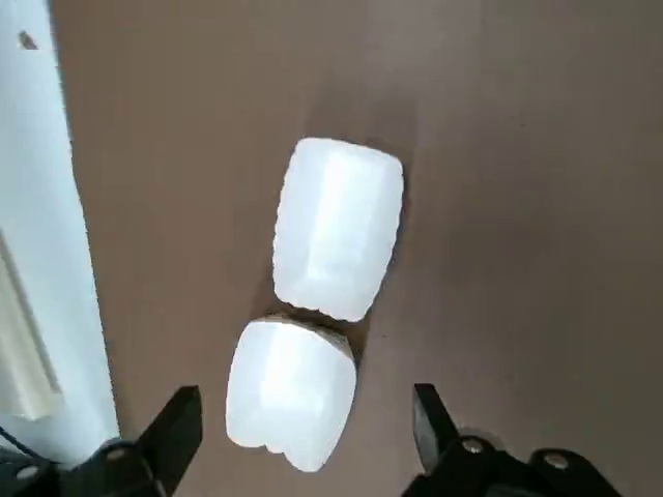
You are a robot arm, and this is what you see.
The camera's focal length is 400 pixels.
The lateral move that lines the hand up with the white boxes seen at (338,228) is 0.012 meters right.
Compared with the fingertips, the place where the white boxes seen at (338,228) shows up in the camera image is higher.
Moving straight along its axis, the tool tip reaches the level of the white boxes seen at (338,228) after 0.135 meters.
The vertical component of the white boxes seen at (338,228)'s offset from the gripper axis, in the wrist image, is 0.055 meters up.
